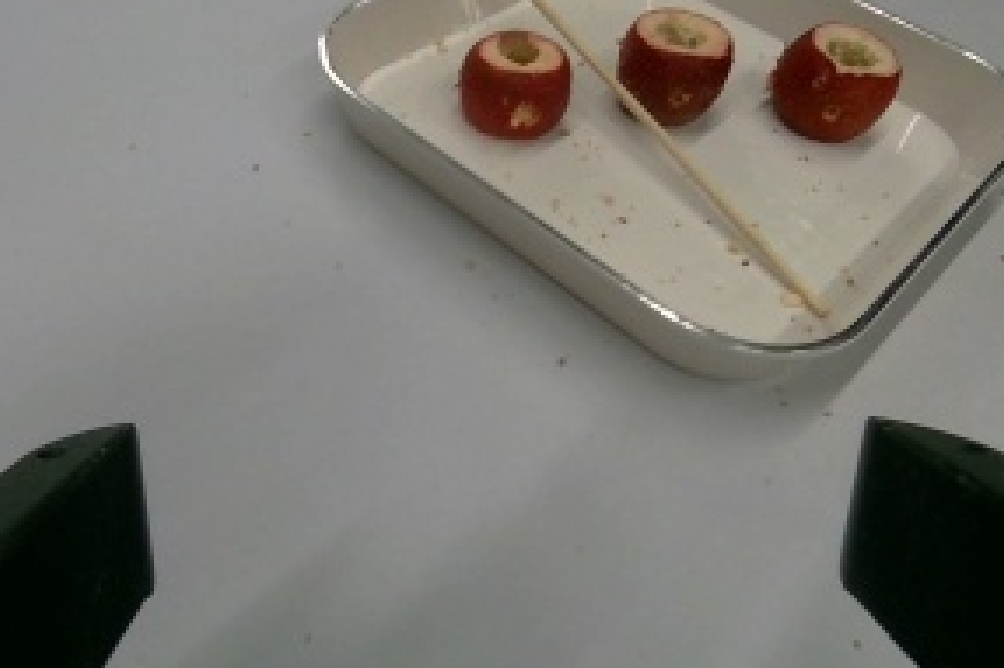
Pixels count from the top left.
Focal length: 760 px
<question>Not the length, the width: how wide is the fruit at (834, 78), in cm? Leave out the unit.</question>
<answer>3.0</answer>
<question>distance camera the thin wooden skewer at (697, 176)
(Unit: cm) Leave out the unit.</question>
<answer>19.2</answer>
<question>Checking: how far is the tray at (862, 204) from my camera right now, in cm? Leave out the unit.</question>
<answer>19.6</answer>
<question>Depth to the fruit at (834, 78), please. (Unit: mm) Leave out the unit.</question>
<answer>195</answer>
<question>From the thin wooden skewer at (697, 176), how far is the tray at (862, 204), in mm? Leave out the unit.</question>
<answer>45</answer>
